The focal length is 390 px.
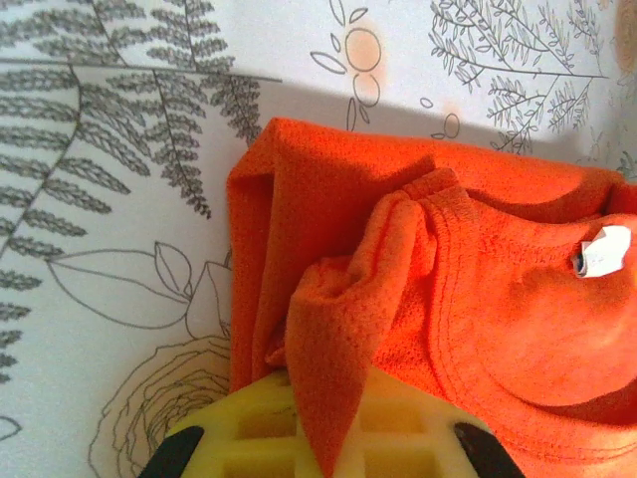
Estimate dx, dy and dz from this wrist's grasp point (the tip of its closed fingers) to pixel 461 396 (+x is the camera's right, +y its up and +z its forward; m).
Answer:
(0.033, -0.005, 0.003)

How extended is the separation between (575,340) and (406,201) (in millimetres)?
78

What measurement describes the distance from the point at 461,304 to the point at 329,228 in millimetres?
36

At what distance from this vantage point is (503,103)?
0.15 meters

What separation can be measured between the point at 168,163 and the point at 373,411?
0.06 metres

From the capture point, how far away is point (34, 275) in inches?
2.49

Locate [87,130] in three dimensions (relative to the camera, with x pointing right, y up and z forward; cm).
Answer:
(-4.0, 1.9, 6.6)

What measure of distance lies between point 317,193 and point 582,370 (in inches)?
4.07

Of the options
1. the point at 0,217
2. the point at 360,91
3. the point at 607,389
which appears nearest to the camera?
the point at 0,217

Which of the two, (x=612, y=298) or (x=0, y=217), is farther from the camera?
(x=612, y=298)

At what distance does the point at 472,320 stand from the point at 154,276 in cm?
7.4

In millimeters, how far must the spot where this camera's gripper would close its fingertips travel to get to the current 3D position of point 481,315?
43

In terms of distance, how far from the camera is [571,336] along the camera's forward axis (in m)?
0.12

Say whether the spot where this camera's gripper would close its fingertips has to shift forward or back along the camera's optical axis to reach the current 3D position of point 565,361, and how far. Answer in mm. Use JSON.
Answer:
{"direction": "forward", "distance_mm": 22}

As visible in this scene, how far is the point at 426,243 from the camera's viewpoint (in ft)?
0.27

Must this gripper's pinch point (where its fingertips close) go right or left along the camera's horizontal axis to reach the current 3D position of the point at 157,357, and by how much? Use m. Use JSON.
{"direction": "left", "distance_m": 0.034}

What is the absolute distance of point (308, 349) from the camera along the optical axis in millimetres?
61

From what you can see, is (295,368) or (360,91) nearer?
(295,368)

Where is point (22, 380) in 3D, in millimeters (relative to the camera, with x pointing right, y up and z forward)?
(-50, -23, 64)

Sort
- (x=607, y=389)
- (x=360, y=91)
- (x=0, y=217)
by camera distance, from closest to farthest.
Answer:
(x=0, y=217)
(x=360, y=91)
(x=607, y=389)

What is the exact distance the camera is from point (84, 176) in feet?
0.22

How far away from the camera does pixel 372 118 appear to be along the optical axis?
0.11 metres

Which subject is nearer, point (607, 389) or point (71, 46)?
point (71, 46)

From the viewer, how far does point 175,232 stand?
7.7cm

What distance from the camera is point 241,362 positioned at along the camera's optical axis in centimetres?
8.3

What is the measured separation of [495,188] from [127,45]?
0.10 m

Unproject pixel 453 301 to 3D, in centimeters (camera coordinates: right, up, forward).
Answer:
(3.0, -1.4, 8.9)
